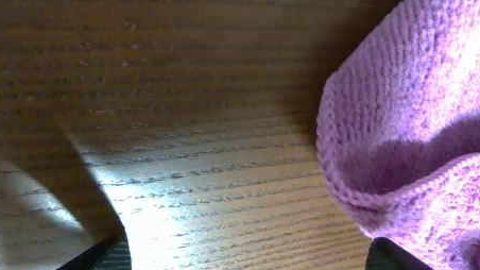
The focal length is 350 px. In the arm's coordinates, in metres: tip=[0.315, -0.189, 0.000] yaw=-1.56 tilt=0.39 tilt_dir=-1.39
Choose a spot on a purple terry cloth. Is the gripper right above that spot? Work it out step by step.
Purple terry cloth: at (449, 120)
Where the gripper would land: (225, 226)
Error right in the picture ≈ 0.072 m
Error up in the picture ≈ 0.030 m
Picture right, in the arm's axes = (cos(yaw), sin(yaw)) = (cos(-1.56), sin(-1.56)) = (0.011, -1.000)
Picture up, in the arm's axes = (-sin(yaw), cos(yaw)) = (1.000, 0.011)
Move = error right * picture right + error up * picture up = 0.072 * (0.011, -1.000) + 0.030 * (1.000, 0.011) = (0.031, -0.072) m
Target = tip + move = (0.315, -0.189) + (0.031, -0.072) = (0.346, -0.261) m
Length of the move = sqrt(0.031^2 + (-0.072)^2) = 0.078 m
Lined up (within 0.02 m)? 0.078 >= 0.02, so no
